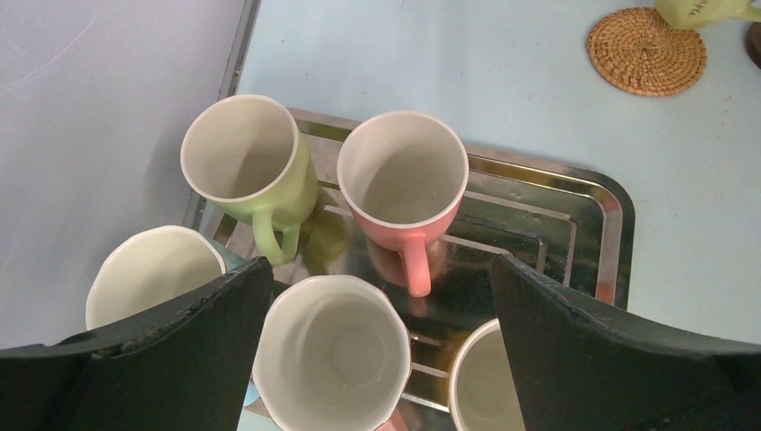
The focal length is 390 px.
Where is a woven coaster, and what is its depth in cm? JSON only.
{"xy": [648, 57], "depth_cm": 36.9}
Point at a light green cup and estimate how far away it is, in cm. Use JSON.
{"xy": [244, 153], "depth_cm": 30.5}
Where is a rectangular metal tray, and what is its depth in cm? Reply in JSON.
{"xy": [546, 211], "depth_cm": 32.9}
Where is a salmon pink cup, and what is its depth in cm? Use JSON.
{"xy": [403, 170], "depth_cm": 30.2}
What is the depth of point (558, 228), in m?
0.323
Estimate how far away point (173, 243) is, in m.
0.236
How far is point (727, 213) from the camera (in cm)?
31.8
